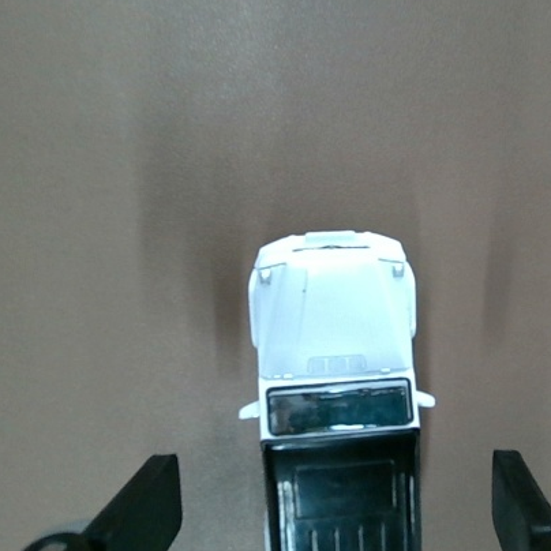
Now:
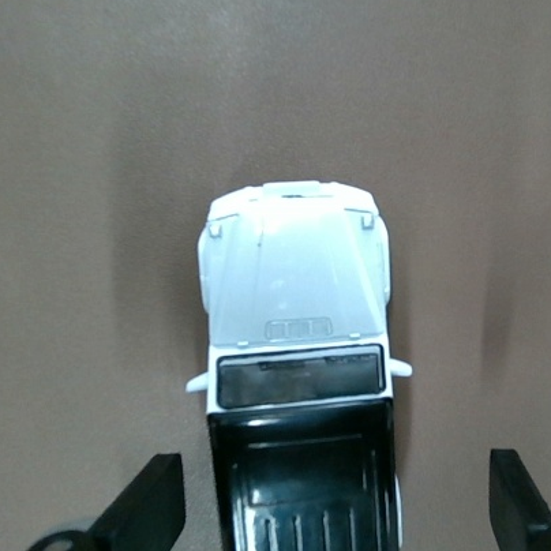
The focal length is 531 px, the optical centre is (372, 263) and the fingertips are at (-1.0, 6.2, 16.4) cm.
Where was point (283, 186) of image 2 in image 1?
[322, 235]
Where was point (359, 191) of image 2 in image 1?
[390, 241]
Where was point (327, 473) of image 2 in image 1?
[362, 493]
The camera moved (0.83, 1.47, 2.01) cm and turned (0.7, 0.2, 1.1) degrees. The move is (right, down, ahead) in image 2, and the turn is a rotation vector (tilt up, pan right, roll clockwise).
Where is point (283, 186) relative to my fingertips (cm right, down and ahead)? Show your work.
Same point in image 1: (322, 235)
Lens distortion: small
Corrected for the turn = (322, 235) rotated by (-0.7, -0.2, -1.1) degrees = (320, 242)
Shift in y = 242 - 186 = 56 px
Pixels from centre = 242 - 263 = -21 px
Depth = (focal length * move down - pixels from centre * move ahead) / shift = (531 * 1.47 - (-21) * 2.01) / 56 = (780.57 - (-42.21)) / 56 = 822.78 / 56 = 14.7 cm
Right of the camera = (x - centre x) * depth / focal length = (283 - 372) * 14.7 / 531 = -2.5 cm
Down from the camera = (y - centre y) * depth / focal length = (186 - 263) * 14.7 / 531 = -2.1 cm
From the fingertips = (right, down, depth) - fingertips = (-2.5, -2.1, 14.7) - (-1.0, 6.2, 16.4) = (-1.5, -8.3, -1.7) cm
Between the fingers? no
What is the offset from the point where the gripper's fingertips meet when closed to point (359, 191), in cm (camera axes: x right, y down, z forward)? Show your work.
Same point in image 1: (390, 241)
Lens distortion: small
Corrected for the turn = (390, 241) rotated by (-0.7, -0.2, -1.1) degrees = (388, 247)
Shift in y = 247 - 191 = 56 px
Pixels from centre = 247 - 263 = -16 px
Depth = (focal length * move down - pixels from centre * move ahead) / shift = (531 * 1.47 - (-16) * 2.01) / 56 = (780.57 - (-32.16)) / 56 = 812.73 / 56 = 14.5 cm
Right of the camera = (x - centre x) * depth / focal length = (359 - 372) * 14.5 / 531 = -0.4 cm
Down from the camera = (y - centre y) * depth / focal length = (191 - 263) * 14.5 / 531 = -2.0 cm
From the fingertips = (right, down, depth) - fingertips = (-0.4, -2.0, 14.5) - (-1.0, 6.2, 16.4) = (0.6, -8.2, -1.9) cm
Between the fingers? no
